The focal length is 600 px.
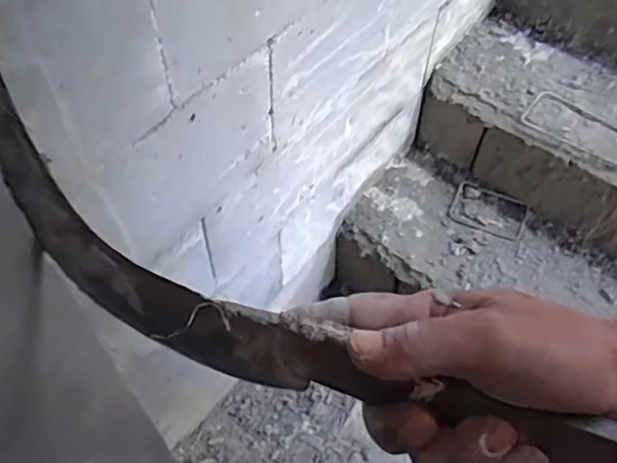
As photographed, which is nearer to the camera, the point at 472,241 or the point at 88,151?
the point at 88,151

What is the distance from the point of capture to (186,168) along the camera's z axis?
0.70 metres

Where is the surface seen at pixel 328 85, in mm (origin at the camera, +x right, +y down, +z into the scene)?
(28, -213, 869)

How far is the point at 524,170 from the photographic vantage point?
1.17m

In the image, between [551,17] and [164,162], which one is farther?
[551,17]

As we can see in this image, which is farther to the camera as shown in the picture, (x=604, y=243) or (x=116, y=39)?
(x=604, y=243)

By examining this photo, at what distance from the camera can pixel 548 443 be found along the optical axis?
25.4 centimetres

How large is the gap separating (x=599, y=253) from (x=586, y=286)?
73 mm

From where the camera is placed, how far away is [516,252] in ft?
3.91

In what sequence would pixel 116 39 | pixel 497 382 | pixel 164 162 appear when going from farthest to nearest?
1. pixel 164 162
2. pixel 116 39
3. pixel 497 382

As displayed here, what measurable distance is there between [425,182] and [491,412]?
1055mm

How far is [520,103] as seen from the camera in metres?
1.14

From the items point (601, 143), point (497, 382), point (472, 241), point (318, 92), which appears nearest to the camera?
point (497, 382)

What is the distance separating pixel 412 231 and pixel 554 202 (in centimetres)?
27.8

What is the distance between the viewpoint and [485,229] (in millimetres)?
1217

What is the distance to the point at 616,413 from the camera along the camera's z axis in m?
0.26

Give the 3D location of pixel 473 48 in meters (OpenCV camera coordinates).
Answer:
(0.336, -0.376, 1.230)

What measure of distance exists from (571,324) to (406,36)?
0.82 metres

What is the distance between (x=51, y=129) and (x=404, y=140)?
0.88m

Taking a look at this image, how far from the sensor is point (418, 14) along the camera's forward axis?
1002mm

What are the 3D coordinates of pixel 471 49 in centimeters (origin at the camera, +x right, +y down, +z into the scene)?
(33.2, -37.3, 122.4)

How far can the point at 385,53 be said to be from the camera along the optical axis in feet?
3.22

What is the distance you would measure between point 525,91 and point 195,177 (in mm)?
729
